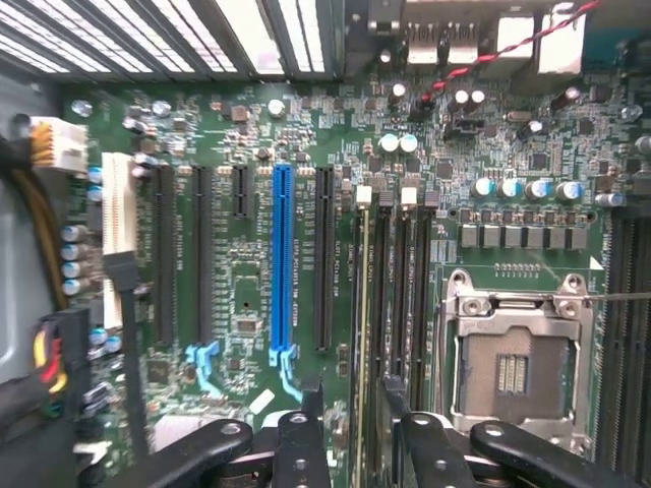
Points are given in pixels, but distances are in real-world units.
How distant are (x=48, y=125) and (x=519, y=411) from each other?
26.3 cm

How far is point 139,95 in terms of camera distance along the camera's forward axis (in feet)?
0.662

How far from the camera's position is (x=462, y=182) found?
19.6 centimetres

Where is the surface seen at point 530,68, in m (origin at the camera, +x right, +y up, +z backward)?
(0.088, 0.077, -0.169)

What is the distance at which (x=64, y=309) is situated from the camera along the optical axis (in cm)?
20.8

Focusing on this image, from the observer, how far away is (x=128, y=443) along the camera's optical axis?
0.707 feet

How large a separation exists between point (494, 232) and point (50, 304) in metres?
0.228

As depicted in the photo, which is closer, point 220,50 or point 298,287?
point 220,50

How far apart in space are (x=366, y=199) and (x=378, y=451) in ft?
0.421

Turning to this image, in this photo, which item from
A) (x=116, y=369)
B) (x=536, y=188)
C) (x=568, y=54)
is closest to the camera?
(x=568, y=54)

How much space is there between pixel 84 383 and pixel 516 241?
0.755 ft

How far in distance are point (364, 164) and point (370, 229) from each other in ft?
0.106

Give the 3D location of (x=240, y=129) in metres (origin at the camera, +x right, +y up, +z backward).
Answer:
(-0.042, 0.060, -0.201)

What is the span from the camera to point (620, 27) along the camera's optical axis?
0.565 feet

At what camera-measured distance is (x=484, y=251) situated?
198 mm

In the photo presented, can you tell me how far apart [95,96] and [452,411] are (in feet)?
0.795

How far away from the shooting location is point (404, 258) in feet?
0.650

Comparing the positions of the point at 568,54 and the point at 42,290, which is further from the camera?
the point at 42,290

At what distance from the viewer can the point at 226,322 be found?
0.681ft

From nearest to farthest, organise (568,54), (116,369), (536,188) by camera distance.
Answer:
(568,54), (536,188), (116,369)

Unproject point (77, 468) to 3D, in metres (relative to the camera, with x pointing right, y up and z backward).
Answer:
(-0.124, -0.110, -0.199)

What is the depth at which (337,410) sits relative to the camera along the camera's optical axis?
0.680 ft

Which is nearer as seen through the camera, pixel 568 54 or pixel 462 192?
pixel 568 54
